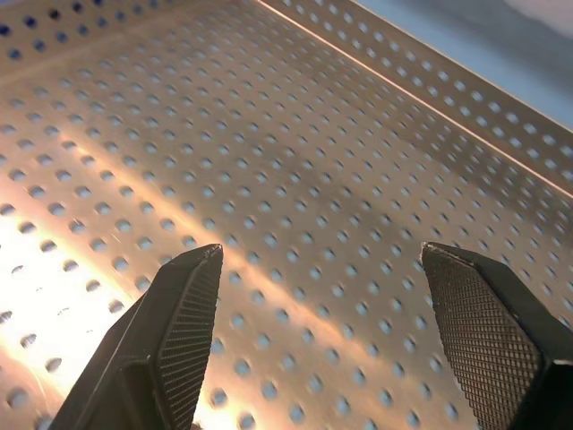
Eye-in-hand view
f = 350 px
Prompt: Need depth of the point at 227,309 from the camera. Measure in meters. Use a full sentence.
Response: Seen from the camera, the point at 227,309 lies at a depth of 0.212 meters.

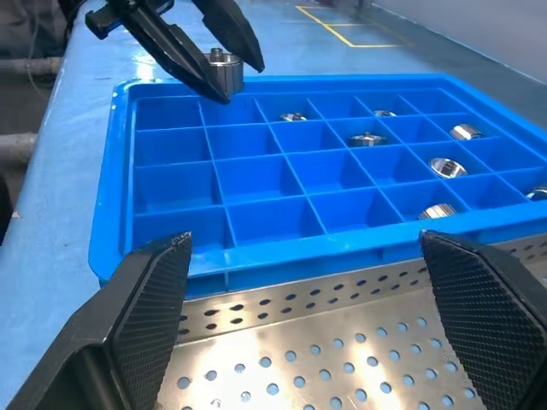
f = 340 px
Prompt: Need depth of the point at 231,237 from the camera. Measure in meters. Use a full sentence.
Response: Seen from the camera, the point at 231,237 lies at a depth of 0.210 meters.

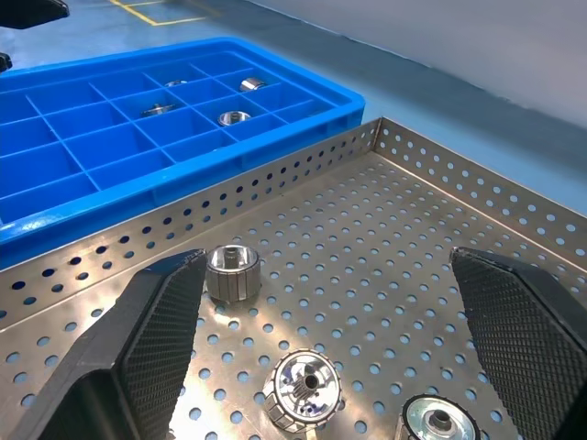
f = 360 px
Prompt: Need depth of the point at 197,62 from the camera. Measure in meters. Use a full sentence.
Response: Seen from the camera, the point at 197,62 lies at a depth of 0.491 meters.

